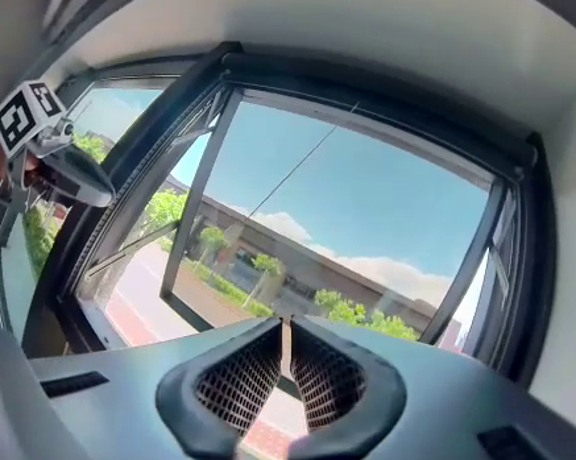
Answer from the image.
pixel <162, 174> depth estimate: 47.6 cm
pixel <219, 145> depth estimate: 55.7 cm
pixel <394, 85> depth estimate: 34.4 cm
pixel <450, 135> depth estimate: 31.8 cm
pixel <398, 145> depth estimate: 41.4 cm
pixel <173, 153> depth estimate: 46.6 cm
pixel <237, 334> depth (from camera): 8.8 cm
